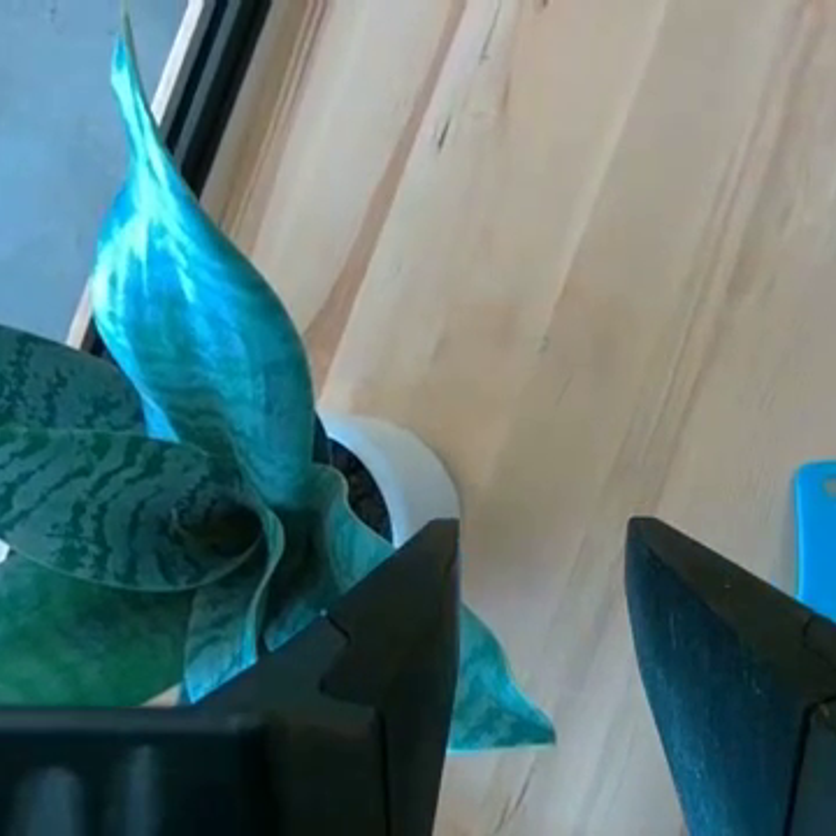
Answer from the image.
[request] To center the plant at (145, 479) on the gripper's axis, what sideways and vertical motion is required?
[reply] Left by 0.099 metres, then down by 0.026 metres
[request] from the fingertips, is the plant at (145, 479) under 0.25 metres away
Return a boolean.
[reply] True
